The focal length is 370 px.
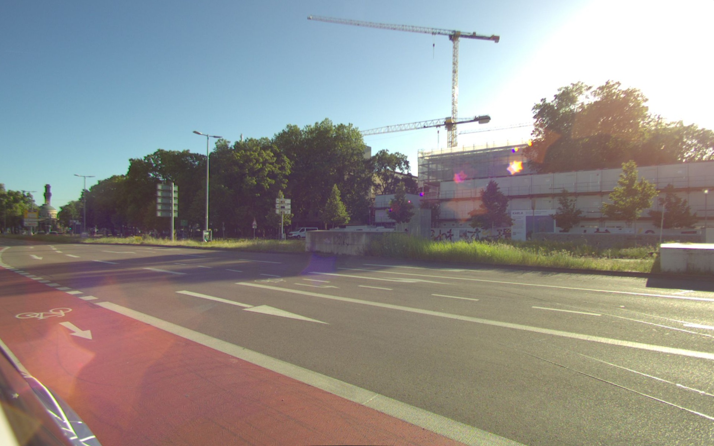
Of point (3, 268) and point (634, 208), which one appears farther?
point (634, 208)

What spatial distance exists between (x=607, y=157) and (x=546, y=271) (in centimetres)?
5049

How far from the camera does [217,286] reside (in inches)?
375

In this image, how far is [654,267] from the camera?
10.5m

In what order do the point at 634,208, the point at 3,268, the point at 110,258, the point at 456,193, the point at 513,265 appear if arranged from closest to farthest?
the point at 513,265, the point at 3,268, the point at 110,258, the point at 634,208, the point at 456,193

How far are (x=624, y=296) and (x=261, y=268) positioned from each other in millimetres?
10556

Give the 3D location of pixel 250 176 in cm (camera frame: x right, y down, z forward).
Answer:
(-1714, -744, 6312)

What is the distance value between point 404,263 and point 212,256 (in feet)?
36.3

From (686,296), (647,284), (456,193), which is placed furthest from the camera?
(456,193)

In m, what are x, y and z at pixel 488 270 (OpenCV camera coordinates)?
(4.30, 1.50, 11.65)

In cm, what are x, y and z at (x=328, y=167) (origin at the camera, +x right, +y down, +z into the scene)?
(-492, -1108, 7844)

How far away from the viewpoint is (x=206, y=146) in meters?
29.1

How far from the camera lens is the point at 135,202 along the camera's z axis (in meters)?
79.7

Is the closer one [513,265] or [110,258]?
[513,265]

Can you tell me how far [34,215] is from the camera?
68397 millimetres

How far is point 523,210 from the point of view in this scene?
47.1 m

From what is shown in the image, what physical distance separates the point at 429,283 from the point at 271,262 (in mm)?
8506

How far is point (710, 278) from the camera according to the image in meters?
9.10

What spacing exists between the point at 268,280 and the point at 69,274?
7.30 m

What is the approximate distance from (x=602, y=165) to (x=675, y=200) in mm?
10342

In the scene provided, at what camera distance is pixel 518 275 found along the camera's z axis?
1052cm

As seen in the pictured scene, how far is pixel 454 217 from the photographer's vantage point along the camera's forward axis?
5268 centimetres
